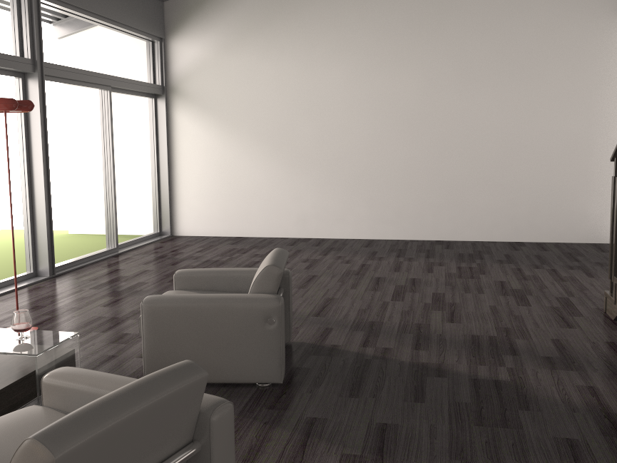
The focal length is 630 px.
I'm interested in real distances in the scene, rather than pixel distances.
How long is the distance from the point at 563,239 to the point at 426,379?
19.2 ft

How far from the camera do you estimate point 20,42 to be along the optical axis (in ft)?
21.5

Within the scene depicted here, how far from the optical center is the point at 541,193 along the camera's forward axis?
8863 millimetres

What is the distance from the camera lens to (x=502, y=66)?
8.73m

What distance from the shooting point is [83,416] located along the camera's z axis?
5.54 feet

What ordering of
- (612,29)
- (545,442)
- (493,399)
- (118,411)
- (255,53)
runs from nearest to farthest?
(118,411) < (545,442) < (493,399) < (612,29) < (255,53)

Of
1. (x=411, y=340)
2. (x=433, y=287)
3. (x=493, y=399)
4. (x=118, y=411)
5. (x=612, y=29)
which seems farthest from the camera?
(x=612, y=29)

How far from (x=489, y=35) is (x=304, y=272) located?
4.38 metres

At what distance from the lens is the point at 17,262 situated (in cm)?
792

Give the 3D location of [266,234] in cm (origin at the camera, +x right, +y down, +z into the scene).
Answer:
(-65, 4, 977)

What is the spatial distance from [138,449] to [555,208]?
8.06m

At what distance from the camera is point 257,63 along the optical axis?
942 cm

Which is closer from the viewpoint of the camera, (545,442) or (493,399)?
(545,442)

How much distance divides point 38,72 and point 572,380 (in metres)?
5.87

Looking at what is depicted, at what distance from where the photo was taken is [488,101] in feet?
29.0

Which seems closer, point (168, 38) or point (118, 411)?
point (118, 411)

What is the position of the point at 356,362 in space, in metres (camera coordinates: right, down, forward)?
(0.31, 0.85, 4.17)

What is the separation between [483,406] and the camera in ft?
11.4

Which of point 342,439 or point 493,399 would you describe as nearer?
point 342,439

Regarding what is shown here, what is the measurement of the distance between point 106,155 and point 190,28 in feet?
8.45

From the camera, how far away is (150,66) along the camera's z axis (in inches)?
379

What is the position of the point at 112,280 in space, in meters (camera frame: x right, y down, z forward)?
(-2.10, 0.53, 6.76)

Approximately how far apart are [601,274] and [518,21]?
3.81m
